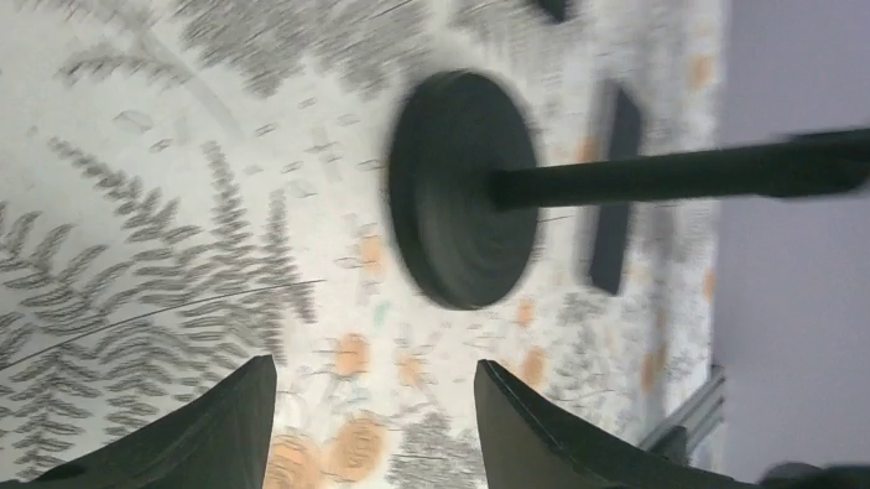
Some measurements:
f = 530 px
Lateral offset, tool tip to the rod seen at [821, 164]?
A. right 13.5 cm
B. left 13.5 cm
A
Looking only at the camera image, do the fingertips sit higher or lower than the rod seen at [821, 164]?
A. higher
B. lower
B
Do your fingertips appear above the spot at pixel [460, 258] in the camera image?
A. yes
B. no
B
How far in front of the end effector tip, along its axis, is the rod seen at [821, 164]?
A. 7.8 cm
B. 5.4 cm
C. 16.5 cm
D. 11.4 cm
B
